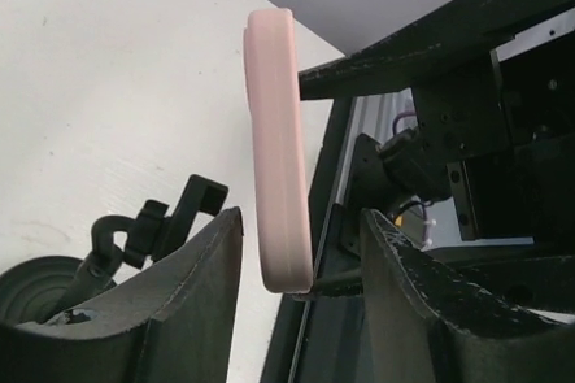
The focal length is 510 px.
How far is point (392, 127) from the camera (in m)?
0.769
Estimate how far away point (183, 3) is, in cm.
66.1
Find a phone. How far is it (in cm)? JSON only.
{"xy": [277, 155], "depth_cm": 13.0}
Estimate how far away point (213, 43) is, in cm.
65.6
